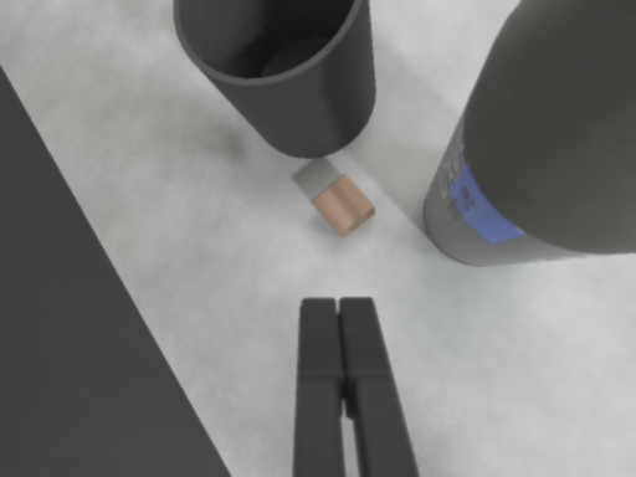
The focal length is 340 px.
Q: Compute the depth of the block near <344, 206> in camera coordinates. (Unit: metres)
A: Approx. 0.19 m
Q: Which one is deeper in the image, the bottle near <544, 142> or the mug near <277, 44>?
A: The mug
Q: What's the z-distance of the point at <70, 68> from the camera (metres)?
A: Approx. 0.28 m
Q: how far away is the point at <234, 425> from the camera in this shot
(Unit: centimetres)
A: Approx. 22 cm
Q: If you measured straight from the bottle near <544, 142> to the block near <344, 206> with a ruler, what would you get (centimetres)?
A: Approx. 13 cm
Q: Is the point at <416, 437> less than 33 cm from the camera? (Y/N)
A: Y
